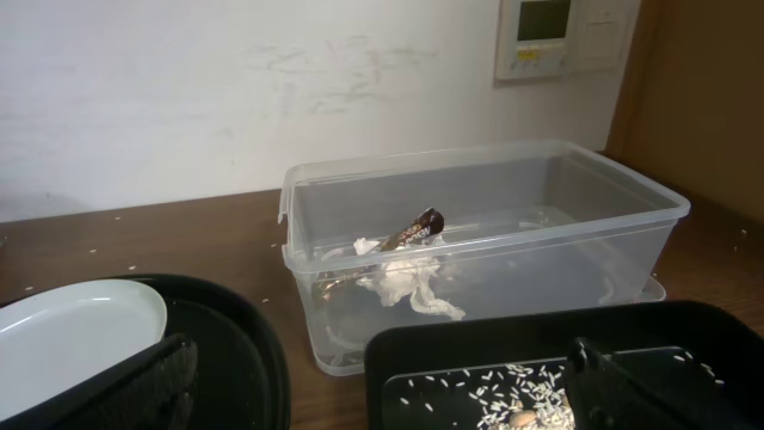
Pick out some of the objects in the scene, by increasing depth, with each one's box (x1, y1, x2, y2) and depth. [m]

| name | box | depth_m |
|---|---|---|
| crumpled white tissue | [353, 238, 466, 320] | 0.280 |
| black rectangular tray | [365, 302, 764, 430] | 0.294 |
| black round tray | [0, 275, 290, 430] | 0.295 |
| white plate | [0, 280, 166, 420] | 0.322 |
| clear plastic container | [279, 141, 690, 375] | 0.480 |
| white wall thermostat | [495, 0, 627, 80] | 0.574 |

